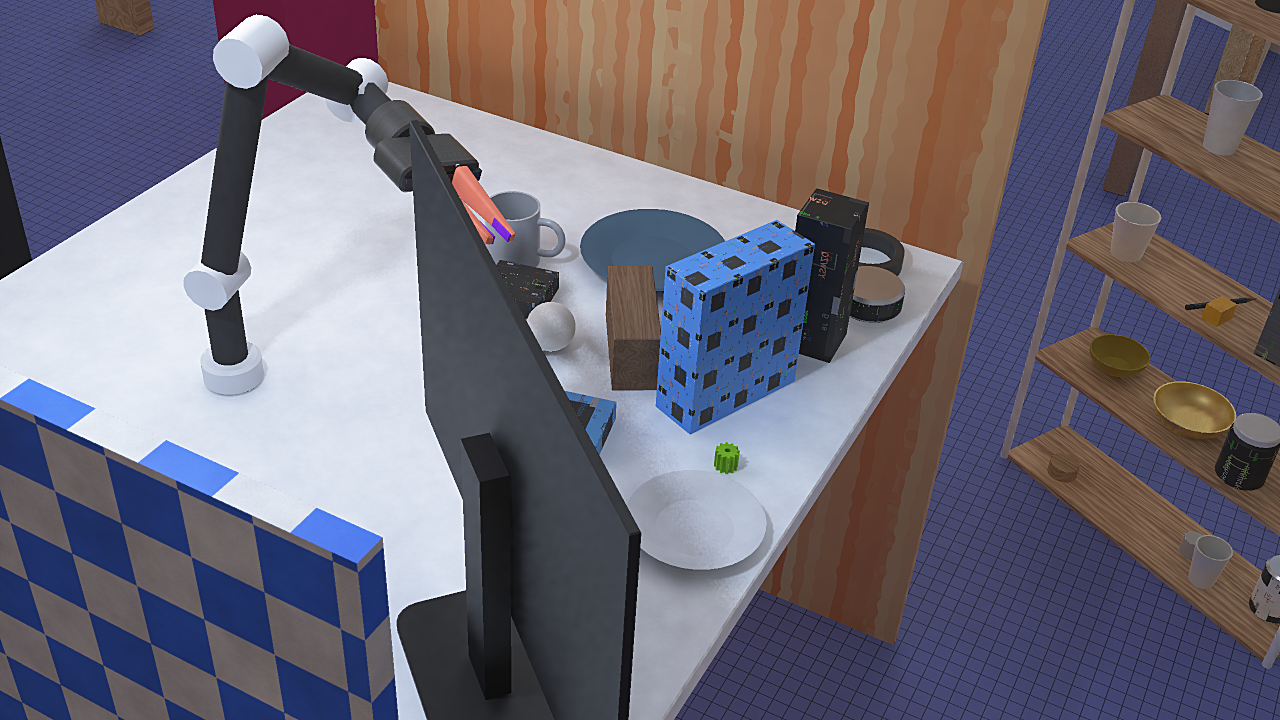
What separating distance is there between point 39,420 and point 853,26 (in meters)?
1.422

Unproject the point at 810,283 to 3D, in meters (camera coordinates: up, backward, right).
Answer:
(0.090, -1.680, 0.201)

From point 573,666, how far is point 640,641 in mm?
316

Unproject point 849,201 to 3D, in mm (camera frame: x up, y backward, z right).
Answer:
(185, -1663, 245)

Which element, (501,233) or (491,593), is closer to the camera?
(491,593)

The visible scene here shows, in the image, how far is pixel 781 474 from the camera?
1572 millimetres

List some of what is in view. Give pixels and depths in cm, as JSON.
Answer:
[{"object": "box", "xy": [732, 324], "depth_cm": 155.8}, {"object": "bulb", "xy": [552, 325], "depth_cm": 168.7}]

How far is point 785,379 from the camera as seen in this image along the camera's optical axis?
1.686 meters

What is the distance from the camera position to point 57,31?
4.273m

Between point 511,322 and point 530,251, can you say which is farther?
point 530,251

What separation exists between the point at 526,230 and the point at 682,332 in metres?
0.353

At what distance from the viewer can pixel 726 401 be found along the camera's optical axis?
162.9cm

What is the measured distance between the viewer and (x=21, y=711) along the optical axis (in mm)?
956

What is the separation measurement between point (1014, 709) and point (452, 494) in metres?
1.319

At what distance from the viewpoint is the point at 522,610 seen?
3.929 feet

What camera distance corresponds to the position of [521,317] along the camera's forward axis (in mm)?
1032

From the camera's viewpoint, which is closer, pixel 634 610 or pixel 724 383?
pixel 634 610

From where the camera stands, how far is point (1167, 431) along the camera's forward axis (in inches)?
102.99
